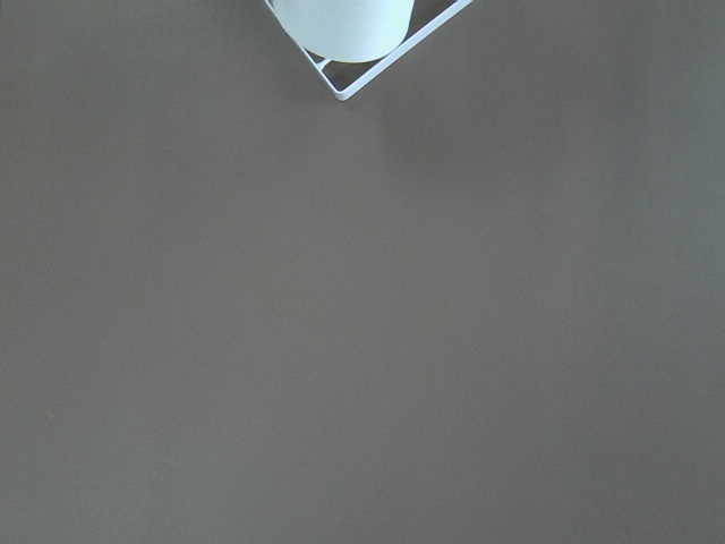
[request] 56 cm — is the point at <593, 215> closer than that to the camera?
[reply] Yes.
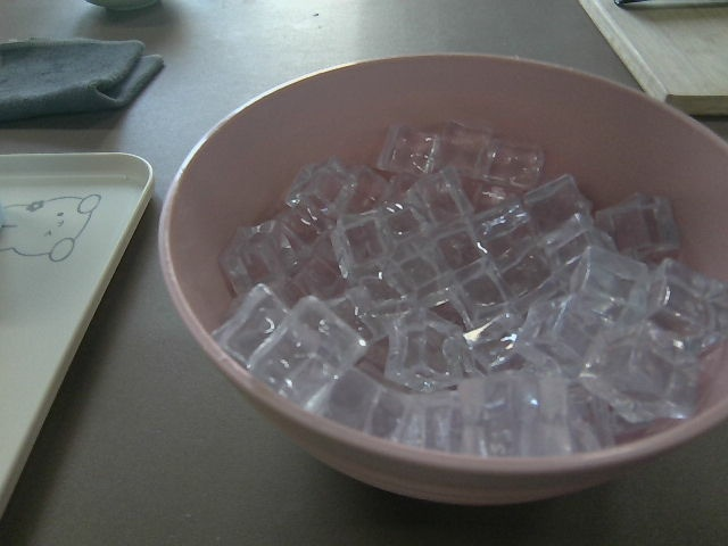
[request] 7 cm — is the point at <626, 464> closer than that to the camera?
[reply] No.
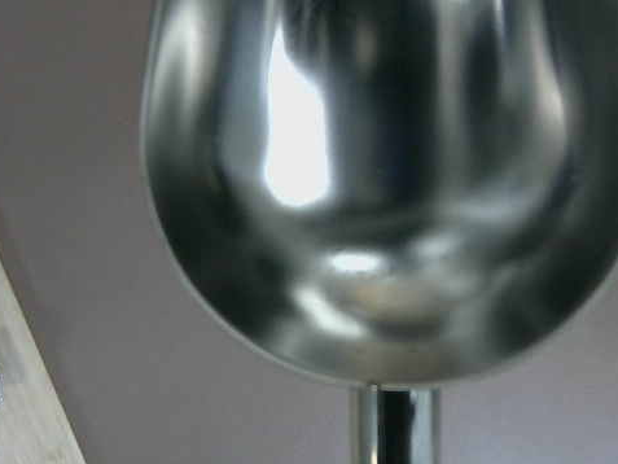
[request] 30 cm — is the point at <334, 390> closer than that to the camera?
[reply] No.
